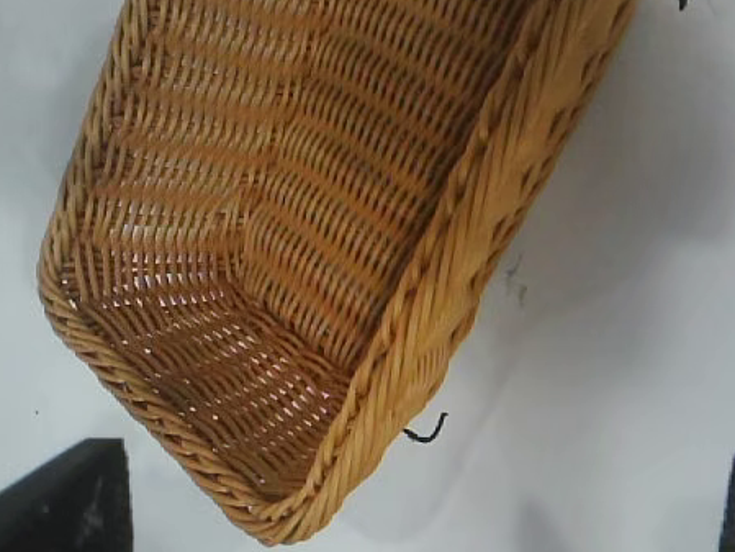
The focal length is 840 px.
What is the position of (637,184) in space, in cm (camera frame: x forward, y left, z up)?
(29.5, -9.7, 3.3)

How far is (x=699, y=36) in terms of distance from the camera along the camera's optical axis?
0.281 meters

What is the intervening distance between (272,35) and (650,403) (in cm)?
21.5

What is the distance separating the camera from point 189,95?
1.172 ft

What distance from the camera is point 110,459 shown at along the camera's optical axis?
0.115m

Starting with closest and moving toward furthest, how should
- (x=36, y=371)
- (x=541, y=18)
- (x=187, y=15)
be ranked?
(x=541, y=18)
(x=187, y=15)
(x=36, y=371)

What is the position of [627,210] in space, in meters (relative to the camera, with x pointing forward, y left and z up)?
(0.298, -0.094, 0.024)

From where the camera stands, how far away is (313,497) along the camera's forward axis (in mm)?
280

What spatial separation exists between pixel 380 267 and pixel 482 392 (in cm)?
6.8

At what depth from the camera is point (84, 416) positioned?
50.4cm

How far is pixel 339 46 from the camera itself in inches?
14.39

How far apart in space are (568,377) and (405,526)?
107 mm

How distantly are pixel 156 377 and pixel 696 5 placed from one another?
9.55 inches

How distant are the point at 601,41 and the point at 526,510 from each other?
0.592 ft

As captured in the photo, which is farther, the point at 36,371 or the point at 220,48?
the point at 36,371

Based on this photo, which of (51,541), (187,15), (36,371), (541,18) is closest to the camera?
(51,541)

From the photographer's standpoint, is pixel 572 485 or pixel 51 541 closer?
pixel 51 541

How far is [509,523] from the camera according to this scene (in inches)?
13.14

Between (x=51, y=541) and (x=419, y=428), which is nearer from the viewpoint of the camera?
(x=51, y=541)

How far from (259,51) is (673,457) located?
0.762 ft

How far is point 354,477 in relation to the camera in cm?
28.9

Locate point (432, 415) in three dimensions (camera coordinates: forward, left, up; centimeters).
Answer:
(35.4, -2.8, -5.9)

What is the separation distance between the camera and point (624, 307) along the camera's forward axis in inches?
11.81
